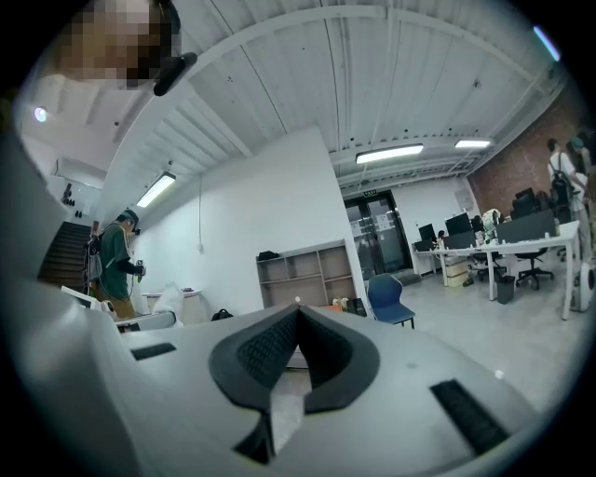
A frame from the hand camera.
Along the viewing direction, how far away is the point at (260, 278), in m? approximately 1.33 m
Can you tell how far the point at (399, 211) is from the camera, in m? approximately 3.39 m
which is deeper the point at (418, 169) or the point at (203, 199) the point at (418, 169)
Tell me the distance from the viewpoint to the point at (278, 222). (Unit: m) approximately 1.48 m
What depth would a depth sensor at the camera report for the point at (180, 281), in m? approximately 1.78 m
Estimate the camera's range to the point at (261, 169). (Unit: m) approximately 1.64 m
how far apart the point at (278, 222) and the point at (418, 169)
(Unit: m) approximately 3.85 m
